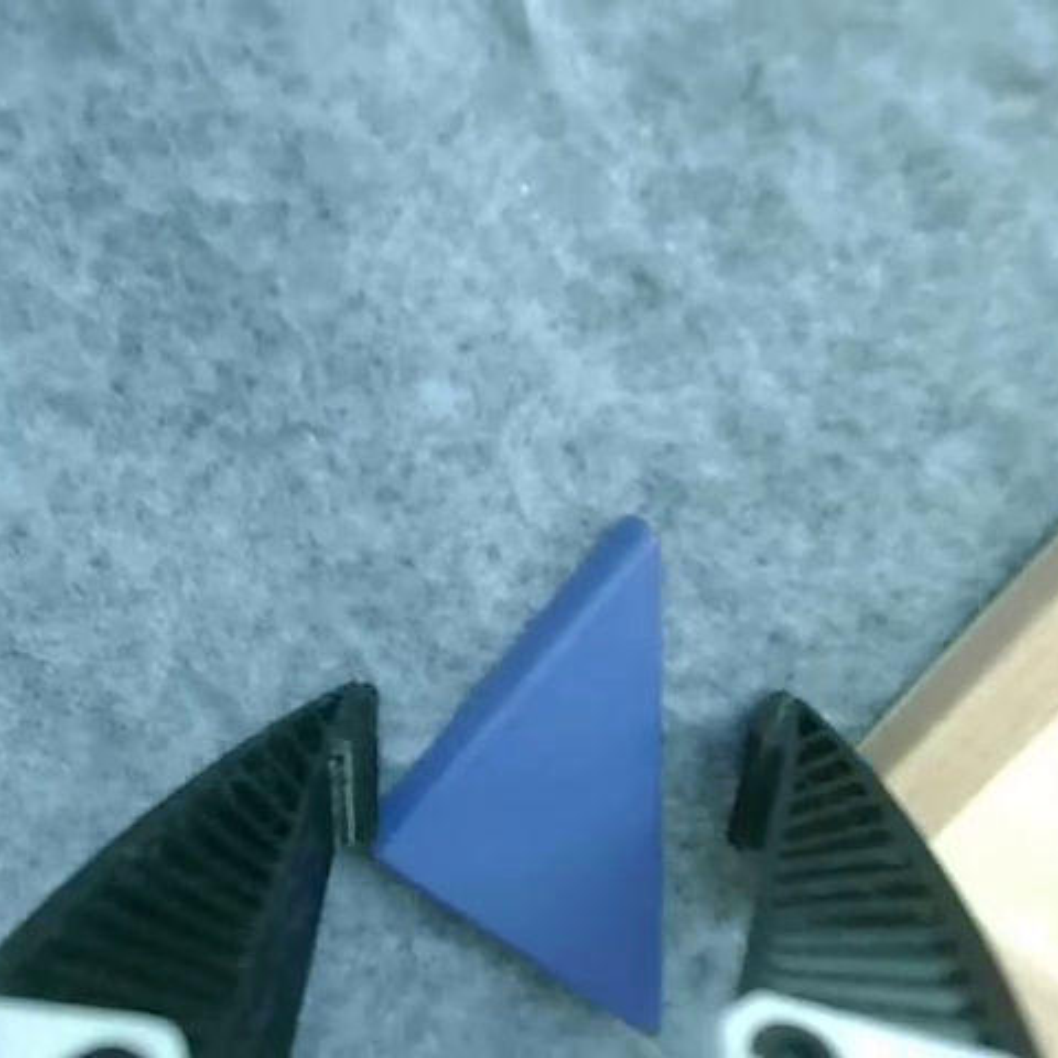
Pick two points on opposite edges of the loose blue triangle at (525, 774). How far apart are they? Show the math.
True size: about 3.0 cm
Edges: (406, 774), (660, 774)
Apparent size = 660 - 406 = 254 px
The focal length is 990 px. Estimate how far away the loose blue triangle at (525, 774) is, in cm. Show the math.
Depth = focal length * true size / apparent size = 990 * 3.0 / 254 = 11.7 cm
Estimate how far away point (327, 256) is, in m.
0.11
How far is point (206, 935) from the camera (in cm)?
8.5
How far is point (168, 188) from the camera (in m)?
0.11
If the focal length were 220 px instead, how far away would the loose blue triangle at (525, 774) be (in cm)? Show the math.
Depth = focal length * true size / apparent size = 220 * 3.0 / 254 = 2.6 cm
